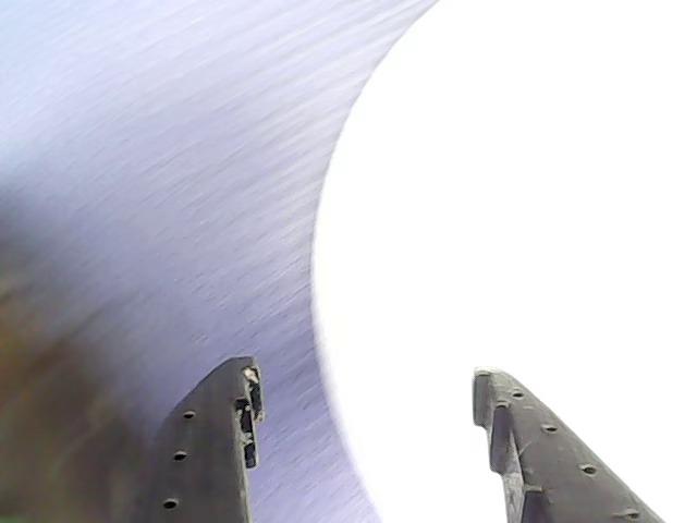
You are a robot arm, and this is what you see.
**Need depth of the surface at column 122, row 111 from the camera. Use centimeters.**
16.4 centimeters.

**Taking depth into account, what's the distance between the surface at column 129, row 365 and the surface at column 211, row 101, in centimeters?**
8.4 centimeters.

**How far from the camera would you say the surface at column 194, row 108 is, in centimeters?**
17.0 centimeters.

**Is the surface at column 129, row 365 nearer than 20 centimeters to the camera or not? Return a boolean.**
True

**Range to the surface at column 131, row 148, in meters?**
0.164 meters.

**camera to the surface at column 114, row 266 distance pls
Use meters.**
0.158 meters.

